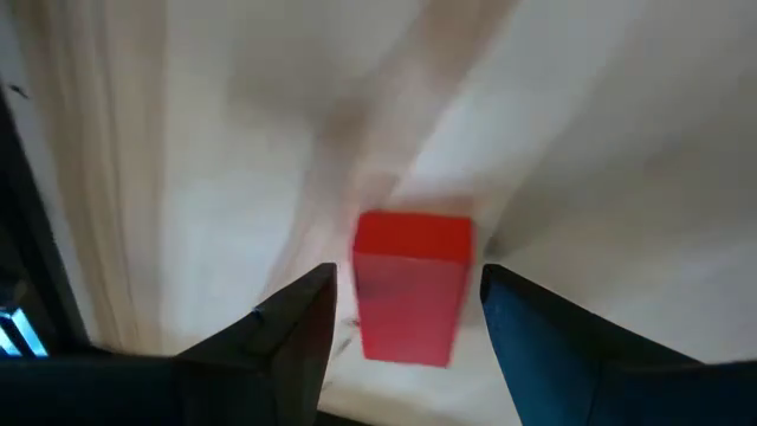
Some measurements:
the block side-to-side offset	3mm left.
